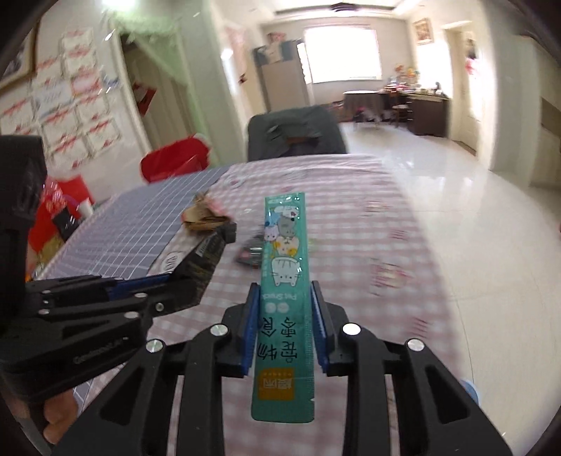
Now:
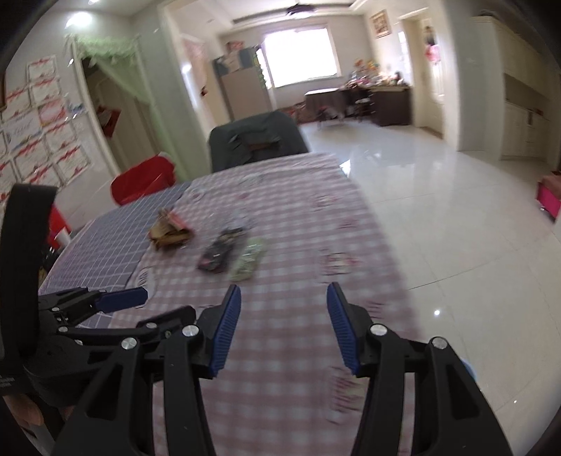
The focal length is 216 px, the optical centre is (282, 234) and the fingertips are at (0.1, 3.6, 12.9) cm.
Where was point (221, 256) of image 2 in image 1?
[263, 251]
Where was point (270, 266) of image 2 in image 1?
[317, 270]
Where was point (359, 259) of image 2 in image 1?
[409, 273]
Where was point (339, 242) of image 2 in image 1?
[389, 253]
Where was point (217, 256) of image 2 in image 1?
[258, 250]
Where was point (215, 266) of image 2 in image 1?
[257, 261]
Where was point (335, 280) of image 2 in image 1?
[385, 292]
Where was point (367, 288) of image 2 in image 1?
[415, 305]
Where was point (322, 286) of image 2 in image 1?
[372, 298]
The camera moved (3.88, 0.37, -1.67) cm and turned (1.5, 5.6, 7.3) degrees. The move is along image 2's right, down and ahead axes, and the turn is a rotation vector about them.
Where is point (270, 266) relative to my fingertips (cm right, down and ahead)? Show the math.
In image 1: (317, 270)
Lens distortion: small
Without the rotation = (317, 270) rotated by (-1.5, -5.6, -7.3) degrees = (300, 272)
Shift in x = 300 - 270 = 30 px
Pixels from centre = 300 - 282 = 18 px
Depth = (focal length · move right - pixels from centre · move ahead) / shift = (216 · 3.88 - 18 · (-1.67)) / 30 = (838.08 - (-30.06)) / 30 = 868.14 / 30 = 28.9 cm
Right of the camera = (x - centre x) · depth / focal length = (270 - 282) · 28.9 / 216 = -1.6 cm
Down from the camera = (y - centre y) · depth / focal length = (266 - 234) · 28.9 / 216 = 4.3 cm
From the fingertips = (right, down, depth) - fingertips = (-1.6, 4.3, 28.9) - (0.1, 3.6, 12.9) = (-1.7, 0.7, 16.0) cm
Would the fingertips close on that exact spot? no
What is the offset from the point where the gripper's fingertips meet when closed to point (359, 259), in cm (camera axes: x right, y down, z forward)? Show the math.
In image 1: (409, 273)
Lens distortion: too large to triangulate
Depth by eye ≈ 25.4 cm
Right of the camera ≈ 9.5 cm
Down from the camera ≈ 3.0 cm
From the fingertips = (right, down, depth) - fingertips = (9.5, 3.0, 25.4) - (0.1, 3.6, 12.9) = (9.4, -0.6, 12.5) cm
Would the fingertips close on that exact spot? no
